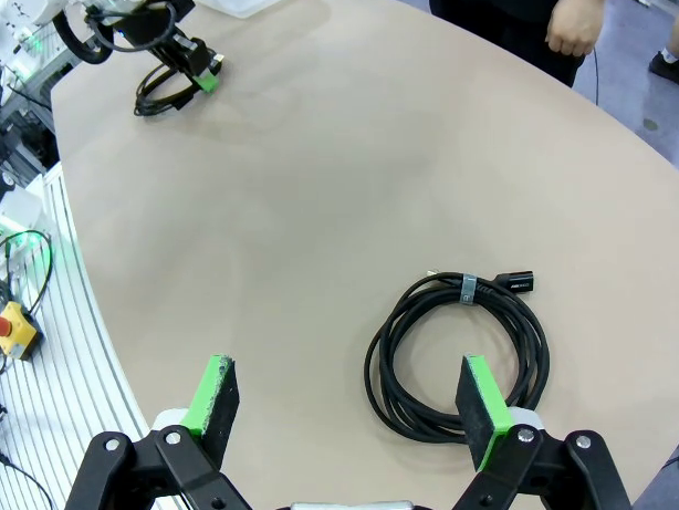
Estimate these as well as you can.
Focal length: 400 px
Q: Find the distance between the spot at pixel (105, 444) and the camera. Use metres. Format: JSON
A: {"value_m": 0.080}
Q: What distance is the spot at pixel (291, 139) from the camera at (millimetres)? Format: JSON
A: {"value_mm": 444}
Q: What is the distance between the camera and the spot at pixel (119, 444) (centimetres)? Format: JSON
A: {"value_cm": 8.1}
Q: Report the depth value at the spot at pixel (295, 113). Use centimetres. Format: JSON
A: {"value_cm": 46.4}
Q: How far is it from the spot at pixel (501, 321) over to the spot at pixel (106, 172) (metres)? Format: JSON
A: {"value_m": 0.539}
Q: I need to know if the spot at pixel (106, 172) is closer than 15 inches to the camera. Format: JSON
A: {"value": false}
